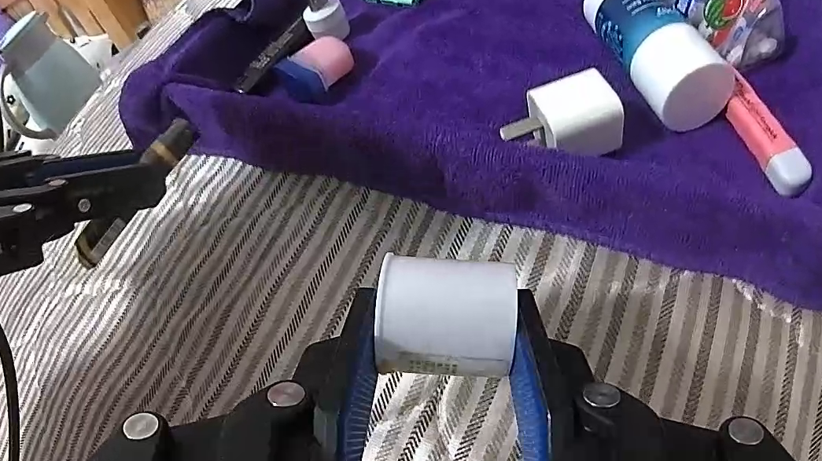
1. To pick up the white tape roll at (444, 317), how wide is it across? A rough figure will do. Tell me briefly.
Roughly 3 cm.
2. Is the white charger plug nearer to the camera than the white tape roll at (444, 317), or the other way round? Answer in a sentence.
The white tape roll is closer to the camera.
